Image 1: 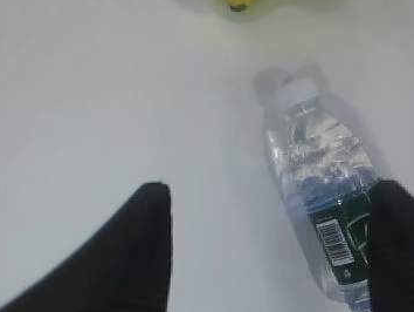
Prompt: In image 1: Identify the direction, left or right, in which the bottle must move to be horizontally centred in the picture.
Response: left

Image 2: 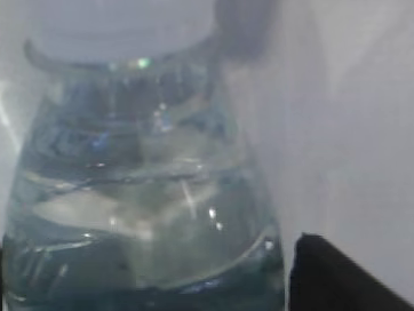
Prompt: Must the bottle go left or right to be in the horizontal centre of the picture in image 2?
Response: right

